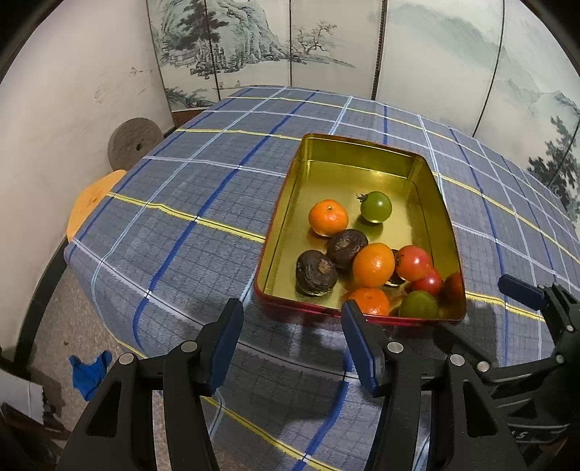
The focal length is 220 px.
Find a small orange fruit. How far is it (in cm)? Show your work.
Position in the image: (327, 216)
Edge pixels: (310, 226), (344, 209)
Size in the image = √((344 - 310)² + (226 - 209)²) = 38 px
True size ≈ 3.8 cm
Depth = focal length × true size / size in the image = 220 × 3.8 / 38 = 22.0 cm
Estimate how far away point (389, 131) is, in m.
0.398
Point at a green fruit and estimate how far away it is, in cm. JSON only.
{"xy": [375, 205], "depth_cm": 22.5}
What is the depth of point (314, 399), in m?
0.145
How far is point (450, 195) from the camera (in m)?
0.284
